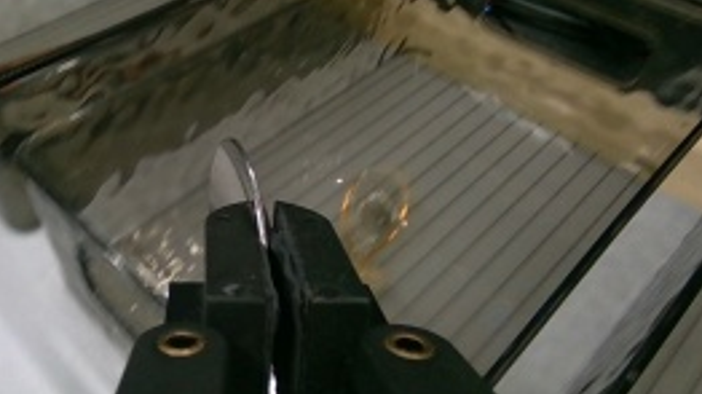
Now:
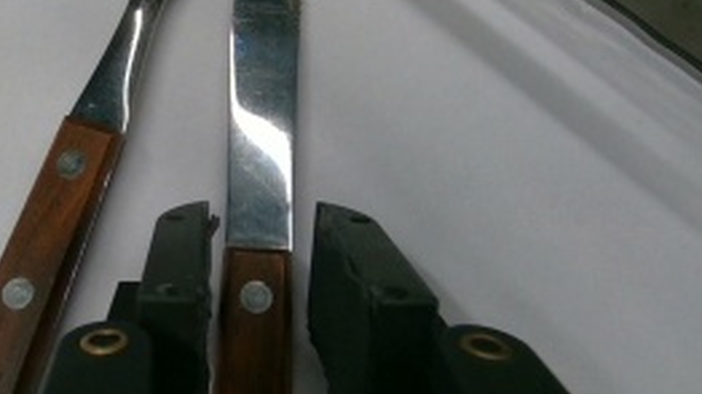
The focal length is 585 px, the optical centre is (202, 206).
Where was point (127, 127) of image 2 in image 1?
out of view
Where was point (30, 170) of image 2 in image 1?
out of view
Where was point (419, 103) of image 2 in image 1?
out of view
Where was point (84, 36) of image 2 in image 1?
out of view
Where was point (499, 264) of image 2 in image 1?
out of view
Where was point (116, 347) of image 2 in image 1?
on the gripper
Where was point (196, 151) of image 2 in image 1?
out of view
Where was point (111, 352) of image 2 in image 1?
on the gripper
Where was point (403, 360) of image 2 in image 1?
on the gripper
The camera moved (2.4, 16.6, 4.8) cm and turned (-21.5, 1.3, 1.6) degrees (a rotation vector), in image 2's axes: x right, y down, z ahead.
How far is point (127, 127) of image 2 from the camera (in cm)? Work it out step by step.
Same point in image 1: out of view, so can't triangulate
Depth by eye ≈ 12.3 cm
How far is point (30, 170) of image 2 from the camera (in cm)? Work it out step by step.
Same point in image 1: out of view, so can't triangulate
Depth by eye ≈ 12.3 cm
